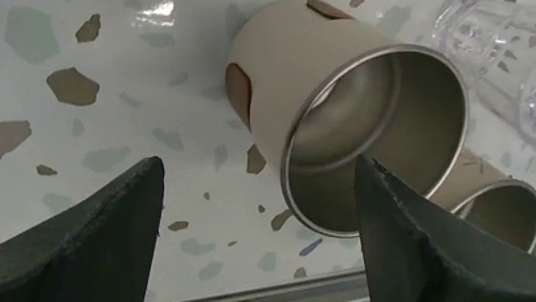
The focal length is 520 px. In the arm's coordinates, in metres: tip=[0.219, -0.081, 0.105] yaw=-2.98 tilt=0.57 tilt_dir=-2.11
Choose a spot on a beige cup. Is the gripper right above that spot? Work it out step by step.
Beige cup: pixel (290, 69)
Spot straight below the gripper: (184, 51)
Gap right in the image: about 0.025 m
Gap up in the image: about 0.011 m (measured parallel to the ground, though from here the point appears below the landing spot)
Image right, in the arm's axes = (cos(yaw), sin(yaw)) = (cos(-2.98), sin(-2.98)) = (-0.987, -0.161)
Image up, in the arm's axes = (-sin(yaw), cos(yaw)) = (0.161, -0.987)
Move = gap right * image right + gap up * image up = 0.025 * (-0.987, -0.161) + 0.011 * (0.161, -0.987) = (-0.023, -0.015) m
New position = tip + move = (0.219, -0.081) + (-0.023, -0.015) = (0.196, -0.096) m
Length of the move = sqrt((-0.023)^2 + (-0.015)^2) = 0.027 m
Lined up (within 0.02 m)? 0.027 >= 0.02, so no
